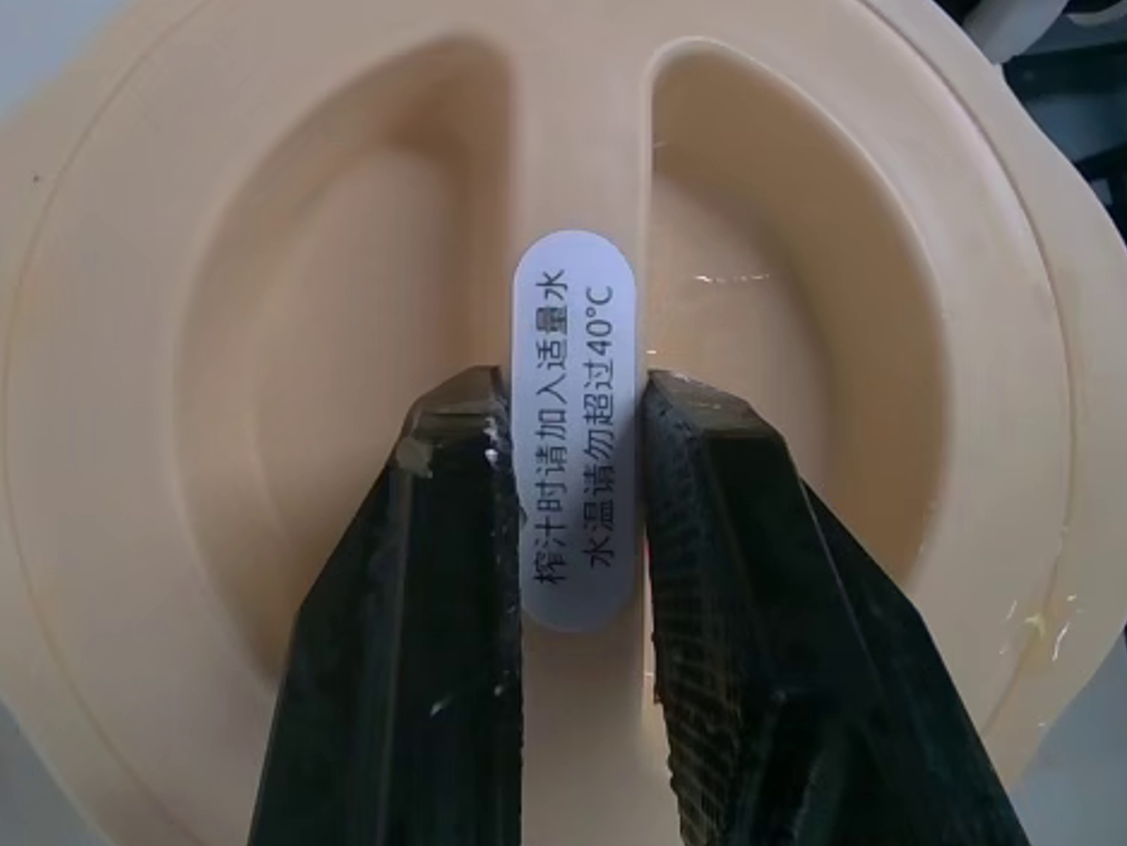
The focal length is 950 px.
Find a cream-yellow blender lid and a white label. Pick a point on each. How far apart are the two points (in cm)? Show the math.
Cream-yellow blender lid: pixel (195, 282), depth ~ 10.3 cm
White label: pixel (573, 282), depth ~ 9.8 cm
Gap in the image plane ~ 4.0 cm
Depth gap = 10.3 - 9.8 = 0.5 cm
Total distance = sqrt(gap in the image plane**2 + depth gap**2) = sqrt(4.0**2 + 0.5**2) = 4.0 cm
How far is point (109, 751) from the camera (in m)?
0.093
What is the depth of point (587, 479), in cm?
9.6
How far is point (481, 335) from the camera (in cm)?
10.9
